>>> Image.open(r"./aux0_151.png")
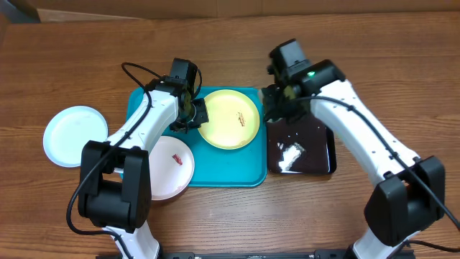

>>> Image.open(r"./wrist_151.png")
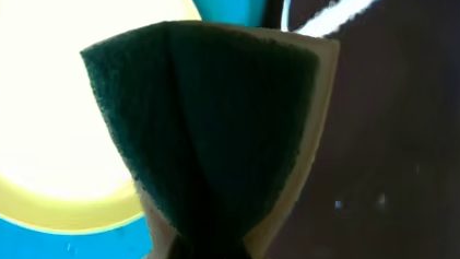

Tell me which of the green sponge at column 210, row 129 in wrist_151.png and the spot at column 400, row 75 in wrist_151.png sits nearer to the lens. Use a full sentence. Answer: Measured from the camera, the closer of the green sponge at column 210, row 129 in wrist_151.png and the spot at column 400, row 75 in wrist_151.png is the green sponge at column 210, row 129 in wrist_151.png.
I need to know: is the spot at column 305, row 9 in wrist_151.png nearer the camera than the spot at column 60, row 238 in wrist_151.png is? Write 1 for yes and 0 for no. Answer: 1
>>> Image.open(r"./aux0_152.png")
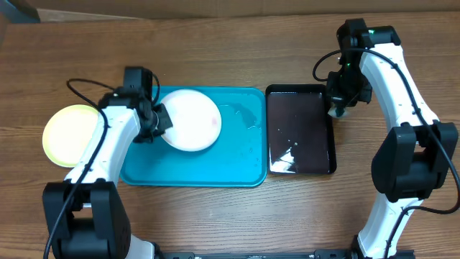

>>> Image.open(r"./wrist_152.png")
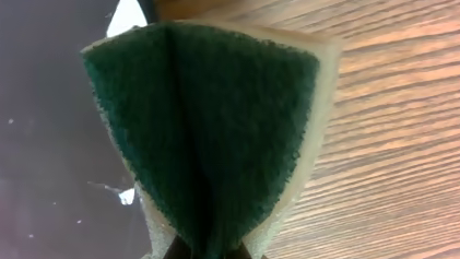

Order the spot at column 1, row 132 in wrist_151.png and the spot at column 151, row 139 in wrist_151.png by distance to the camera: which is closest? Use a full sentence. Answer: Between the spot at column 1, row 132 in wrist_151.png and the spot at column 151, row 139 in wrist_151.png, the one closer to the camera is the spot at column 151, row 139 in wrist_151.png.
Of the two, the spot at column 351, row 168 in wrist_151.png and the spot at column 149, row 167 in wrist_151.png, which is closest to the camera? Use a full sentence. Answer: Of the spot at column 149, row 167 in wrist_151.png and the spot at column 351, row 168 in wrist_151.png, the one nearer the lens is the spot at column 149, row 167 in wrist_151.png.
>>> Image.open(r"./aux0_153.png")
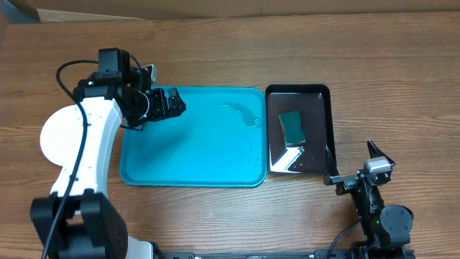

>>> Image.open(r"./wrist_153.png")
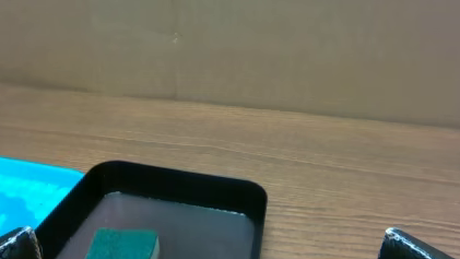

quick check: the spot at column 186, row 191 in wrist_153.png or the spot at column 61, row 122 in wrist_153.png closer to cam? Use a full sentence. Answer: Of the spot at column 186, row 191 in wrist_153.png and the spot at column 61, row 122 in wrist_153.png, nearest the camera position is the spot at column 186, row 191 in wrist_153.png.
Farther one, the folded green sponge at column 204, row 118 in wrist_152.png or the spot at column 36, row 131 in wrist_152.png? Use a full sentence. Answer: Between the folded green sponge at column 204, row 118 in wrist_152.png and the spot at column 36, row 131 in wrist_152.png, the object deeper in the scene is the spot at column 36, row 131 in wrist_152.png.
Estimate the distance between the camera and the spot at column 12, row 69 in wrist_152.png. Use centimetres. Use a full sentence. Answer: In camera coordinates, the spot at column 12, row 69 in wrist_152.png has a depth of 16.4 cm.
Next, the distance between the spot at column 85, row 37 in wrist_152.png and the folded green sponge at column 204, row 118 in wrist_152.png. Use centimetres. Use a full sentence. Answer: The 3D distance between the spot at column 85, row 37 in wrist_152.png and the folded green sponge at column 204, row 118 in wrist_152.png comes to 10.4 cm.
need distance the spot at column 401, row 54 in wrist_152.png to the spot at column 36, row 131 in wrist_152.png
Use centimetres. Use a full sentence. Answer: Measured in 3D, the distance from the spot at column 401, row 54 in wrist_152.png to the spot at column 36, row 131 in wrist_152.png is 19.5 cm.
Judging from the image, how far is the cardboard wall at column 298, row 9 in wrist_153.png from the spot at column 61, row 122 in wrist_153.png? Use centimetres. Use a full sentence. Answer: The straight-line distance between the cardboard wall at column 298, row 9 in wrist_153.png and the spot at column 61, row 122 in wrist_153.png is 41.0 cm.
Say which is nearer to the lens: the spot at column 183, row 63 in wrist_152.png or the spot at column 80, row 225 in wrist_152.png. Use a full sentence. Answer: From the camera's viewpoint, the closer of the spot at column 183, row 63 in wrist_152.png and the spot at column 80, row 225 in wrist_152.png is the spot at column 183, row 63 in wrist_152.png.
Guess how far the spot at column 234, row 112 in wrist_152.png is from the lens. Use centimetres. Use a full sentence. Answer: The camera sees the spot at column 234, row 112 in wrist_152.png at a depth of 8.6 cm.
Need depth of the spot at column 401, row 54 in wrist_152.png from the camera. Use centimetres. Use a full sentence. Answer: The range from the camera to the spot at column 401, row 54 in wrist_152.png is 18.7 cm.
